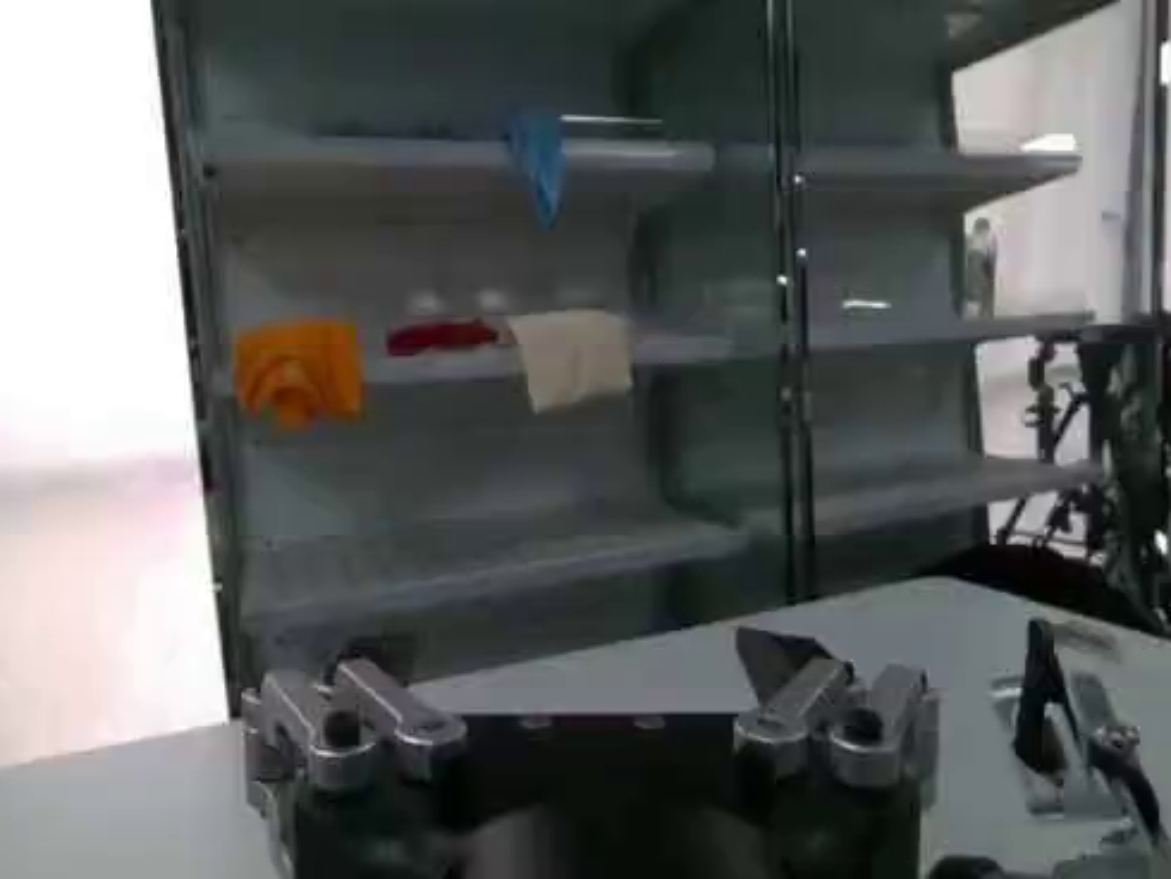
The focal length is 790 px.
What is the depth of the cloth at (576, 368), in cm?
132.0
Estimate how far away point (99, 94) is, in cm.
157.1
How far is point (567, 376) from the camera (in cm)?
132.3
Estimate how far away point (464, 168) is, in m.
1.291
